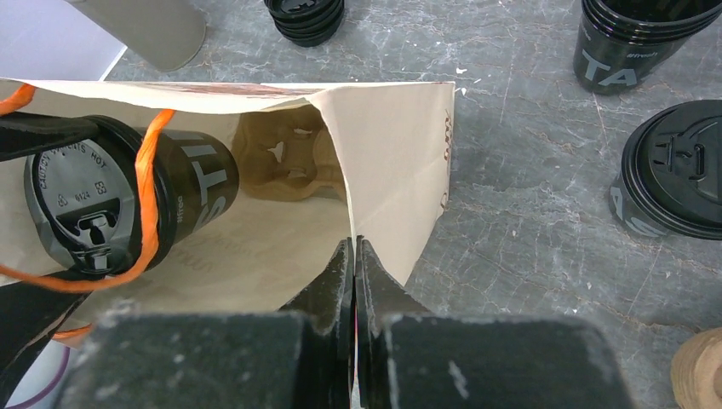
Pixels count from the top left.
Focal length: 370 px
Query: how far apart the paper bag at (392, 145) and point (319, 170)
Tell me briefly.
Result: Best guess: 19.8 cm.
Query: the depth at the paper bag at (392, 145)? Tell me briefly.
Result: About 16.7 cm.
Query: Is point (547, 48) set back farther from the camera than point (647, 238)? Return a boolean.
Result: True
